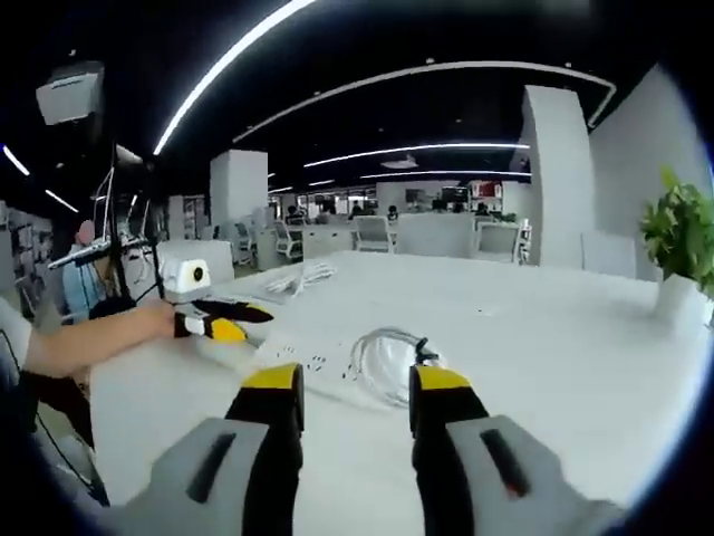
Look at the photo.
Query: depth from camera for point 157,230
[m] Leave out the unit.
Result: 3.869
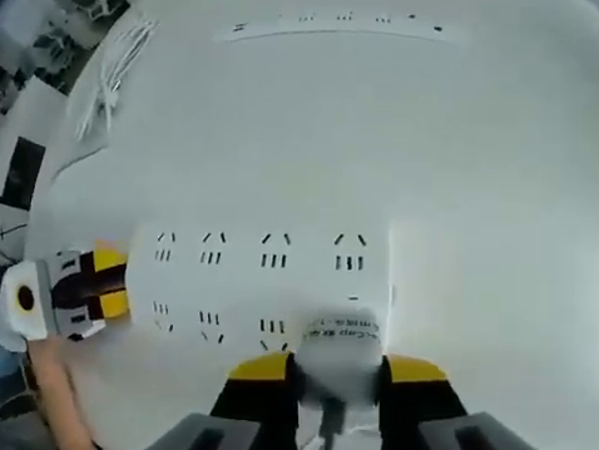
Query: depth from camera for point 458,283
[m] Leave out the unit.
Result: 0.154
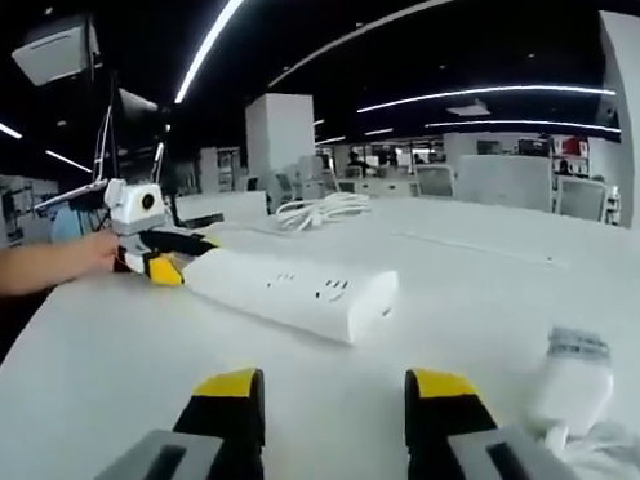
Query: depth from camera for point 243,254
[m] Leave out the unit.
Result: 0.276
